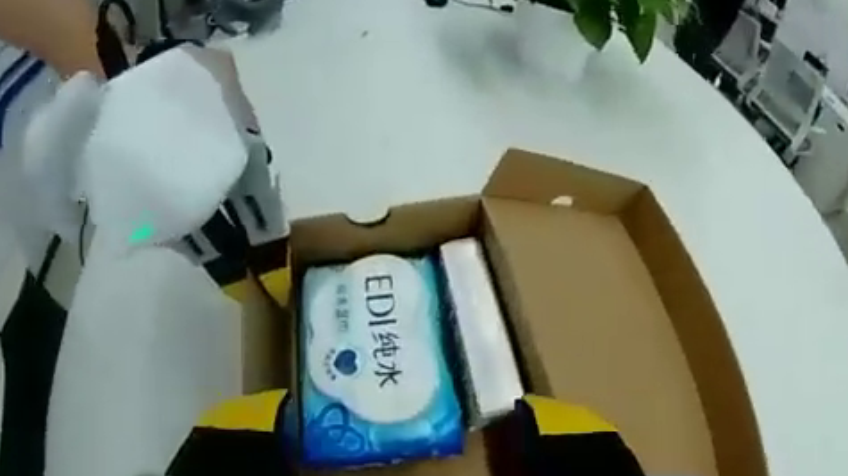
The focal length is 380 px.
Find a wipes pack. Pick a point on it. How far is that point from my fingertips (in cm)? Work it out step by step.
Where the fingertips would meet: at (422, 386), depth ≈ 12.8 cm
Wipes pack: at (377, 393), depth ≈ 19.6 cm
Ahead = object depth - fingertip depth = 19.6 - 12.8 = 6.8 cm
Right of the fingertips ≈ -1.9 cm
Down from the fingertips ≈ 3.4 cm
Distance = √(ahead² + right² + down²) = √(6.8² + (-1.9)² + 3.4²) = 7.8 cm
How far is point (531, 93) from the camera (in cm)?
51.7
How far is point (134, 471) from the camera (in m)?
0.200
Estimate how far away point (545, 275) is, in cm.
21.7
